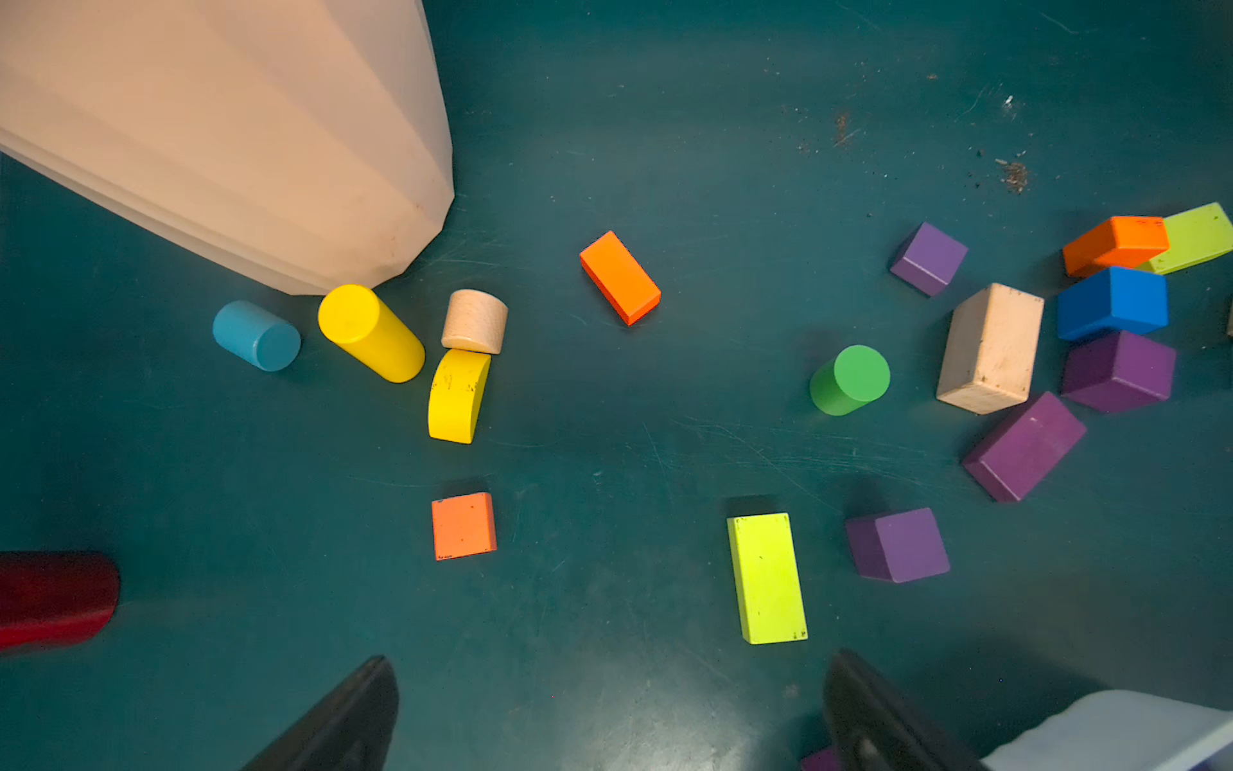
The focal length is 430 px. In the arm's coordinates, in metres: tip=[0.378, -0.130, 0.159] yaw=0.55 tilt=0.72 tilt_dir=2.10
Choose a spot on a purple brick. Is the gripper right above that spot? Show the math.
Purple brick: pixel (1038, 435)
Going straight down, the gripper lands at: (605, 585)
Offset right in the image ≈ 0.238 m
Offset up in the image ≈ 0.074 m
Image right, in the arm's axes = (cos(yaw), sin(yaw)) = (cos(0.55), sin(0.55)) = (0.853, 0.523)
Image up, in the arm's axes = (-sin(yaw), cos(yaw)) = (-0.523, 0.853)
Move = offset right · image right + offset up · image up = 0.238 · (0.853, 0.523) + 0.074 · (-0.523, 0.853) = (0.164, 0.188) m
Goal = tip + move = (0.378, -0.130) + (0.164, 0.188) = (0.542, 0.058) m
Distance to move = √(0.164² + 0.188²) = 0.249 m
Lined up (within 0.02 m)? 0.249 ≥ 0.02, so no
